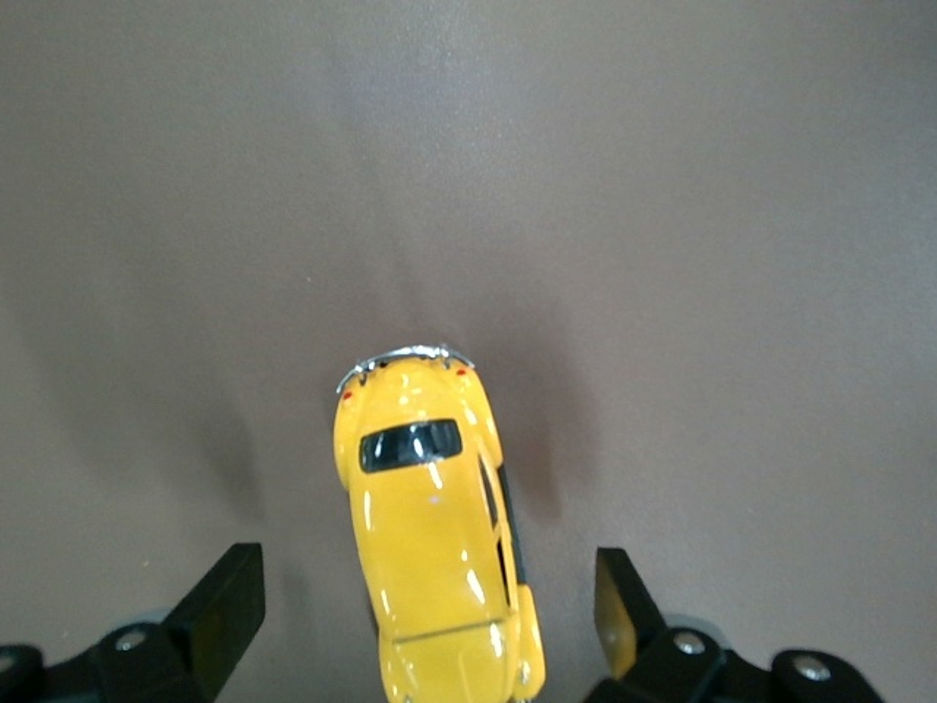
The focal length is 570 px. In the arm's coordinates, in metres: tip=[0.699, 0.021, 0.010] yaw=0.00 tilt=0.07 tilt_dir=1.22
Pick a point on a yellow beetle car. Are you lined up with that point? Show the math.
Yellow beetle car: at (435, 532)
Spot straight below the gripper: (434, 560)
Offset right in the picture ≈ 0.001 m
Offset up in the picture ≈ 0.016 m
Picture right, in the arm's axes = (cos(yaw), sin(yaw)) = (cos(0.00), sin(0.00)) = (1.000, 0.000)
Picture up, in the arm's axes = (-sin(yaw), cos(yaw)) = (0.000, 1.000)
Move = offset right * picture right + offset up * picture up = 0.001 * (1.000, 0.000) + 0.016 * (0.000, 1.000) = (0.001, 0.016) m
Goal = tip + move = (0.699, 0.021) + (0.001, 0.016) = (0.700, 0.037) m
Length of the move = sqrt(0.001^2 + 0.016^2) = 0.016 m
Lined up (within 0.02 m)? 0.016 < 0.02, so yes
